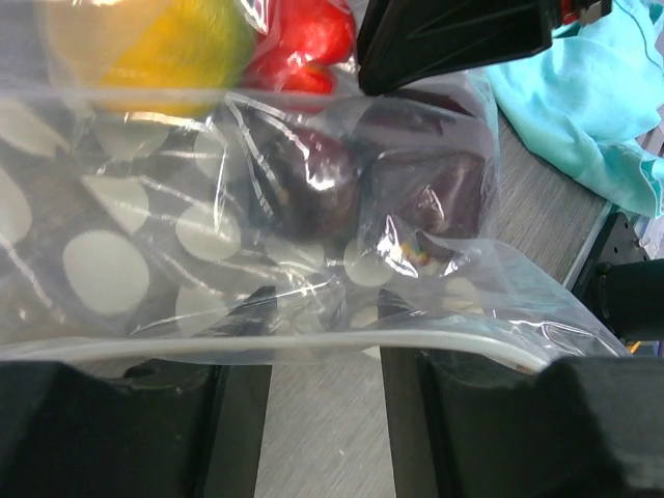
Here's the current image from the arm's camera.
How far is pixel column 542, row 279 from me, looking through this camera? No need to be exact. 311 millimetres
depth from camera for pixel column 83, row 49
No need to be exact. 159 millimetres
How far is pixel column 115, row 240 from where the picture was taken? No need to be exact. 168 millimetres
